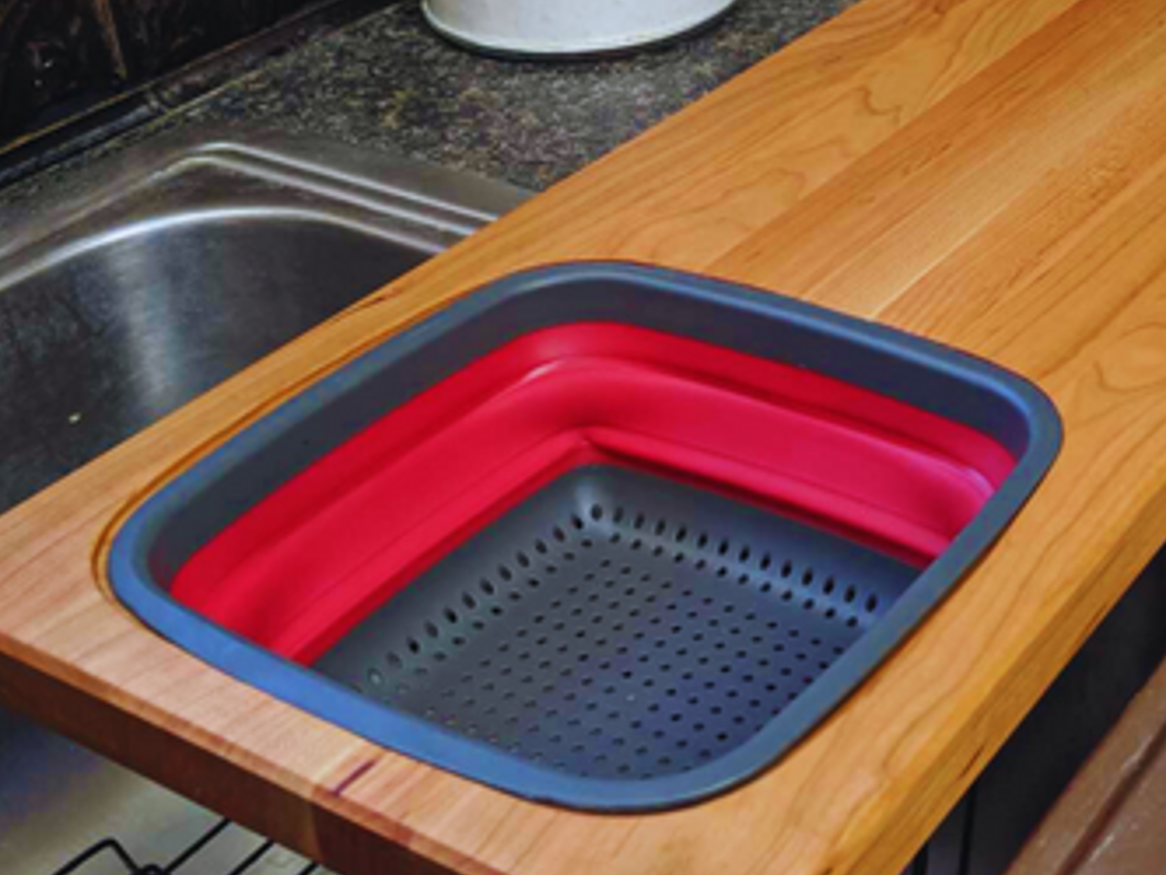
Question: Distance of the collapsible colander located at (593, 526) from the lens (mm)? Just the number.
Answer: 874

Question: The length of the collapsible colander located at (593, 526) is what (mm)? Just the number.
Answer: 268

